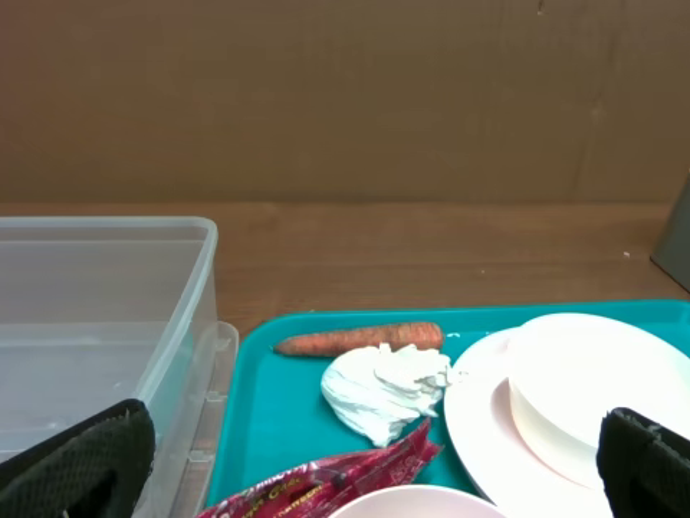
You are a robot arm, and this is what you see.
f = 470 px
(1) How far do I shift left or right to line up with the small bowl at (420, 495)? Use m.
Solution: Should be 0.020 m right.
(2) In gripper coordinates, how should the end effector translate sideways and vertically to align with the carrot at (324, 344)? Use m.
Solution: The gripper should go 0.040 m left and 0.137 m down.
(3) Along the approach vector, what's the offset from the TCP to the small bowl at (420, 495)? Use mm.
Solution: 73 mm along the approach axis.
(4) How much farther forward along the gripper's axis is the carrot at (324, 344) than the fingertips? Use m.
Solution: Roughly 0.215 m ahead of the tips.
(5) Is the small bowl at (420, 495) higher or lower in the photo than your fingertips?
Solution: The small bowl at (420, 495) is lower in the photo.
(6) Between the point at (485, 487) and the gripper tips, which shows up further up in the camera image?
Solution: The gripper tips are further up in the camera image.
